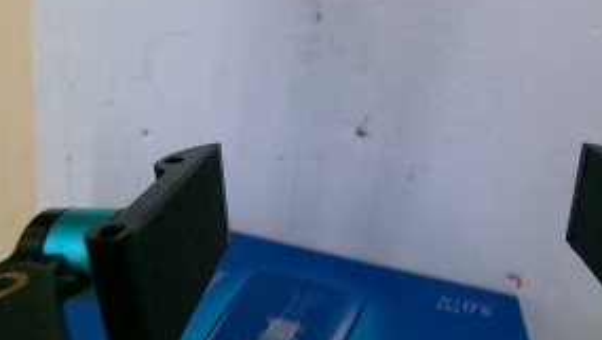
Estimate the distance from the camera to the point at column 410, row 153.
A: 28.4 cm B: 18.8 cm
Answer:
A
Estimate the distance from the camera to the point at column 106, row 83.
A: 74.5 cm B: 33.9 cm C: 163.6 cm
Answer:
B
Estimate the distance from the camera to the point at column 271, row 265.
A: 29.5 cm B: 58.5 cm C: 14.9 cm
Answer:
A
Estimate the distance from the camera to the point at column 486, row 180.
A: 12.5 cm B: 27.3 cm
Answer:
B
